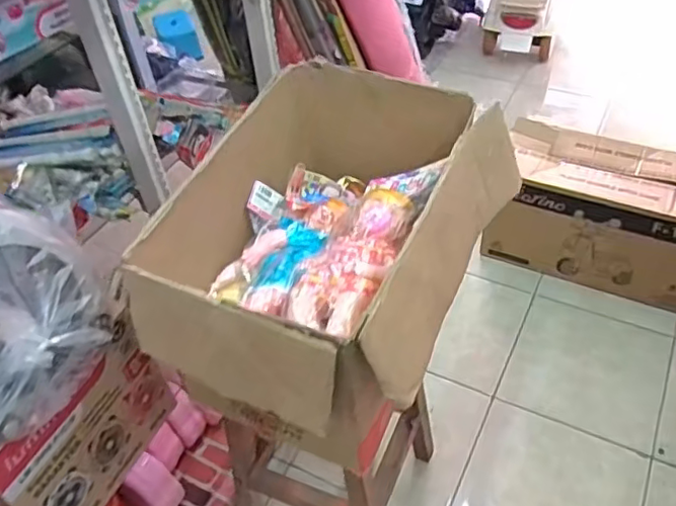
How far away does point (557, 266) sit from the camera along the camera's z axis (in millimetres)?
1788

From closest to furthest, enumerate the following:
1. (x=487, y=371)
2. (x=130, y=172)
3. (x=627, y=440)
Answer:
(x=130, y=172) < (x=627, y=440) < (x=487, y=371)

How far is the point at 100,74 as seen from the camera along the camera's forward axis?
1.153 m

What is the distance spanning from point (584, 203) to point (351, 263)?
3.571 ft

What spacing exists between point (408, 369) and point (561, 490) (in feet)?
3.146

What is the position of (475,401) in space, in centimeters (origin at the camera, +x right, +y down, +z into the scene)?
(35.8, 38.5, 159.3)

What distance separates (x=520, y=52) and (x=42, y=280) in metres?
2.361

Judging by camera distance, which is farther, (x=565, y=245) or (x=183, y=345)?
(x=565, y=245)

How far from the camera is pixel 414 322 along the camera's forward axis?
2.271ft

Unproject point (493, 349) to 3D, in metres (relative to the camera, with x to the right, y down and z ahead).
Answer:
(0.425, 0.265, 1.678)

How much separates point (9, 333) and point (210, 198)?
285 millimetres

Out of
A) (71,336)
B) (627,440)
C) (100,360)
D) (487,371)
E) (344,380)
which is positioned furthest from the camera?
(487,371)

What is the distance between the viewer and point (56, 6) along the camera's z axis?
113.7 centimetres

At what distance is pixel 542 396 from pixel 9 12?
4.710 ft

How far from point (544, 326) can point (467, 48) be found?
1.528 metres

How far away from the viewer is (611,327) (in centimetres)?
171.0

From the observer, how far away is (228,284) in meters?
0.863

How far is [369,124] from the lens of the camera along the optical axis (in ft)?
3.349

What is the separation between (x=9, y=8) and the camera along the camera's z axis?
1.061 meters

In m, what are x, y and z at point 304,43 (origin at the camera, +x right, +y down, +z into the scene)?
(-0.082, -0.518, 1.524)

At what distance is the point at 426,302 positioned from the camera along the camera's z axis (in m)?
0.713

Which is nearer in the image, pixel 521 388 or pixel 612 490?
pixel 612 490

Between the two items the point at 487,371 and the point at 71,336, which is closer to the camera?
the point at 71,336
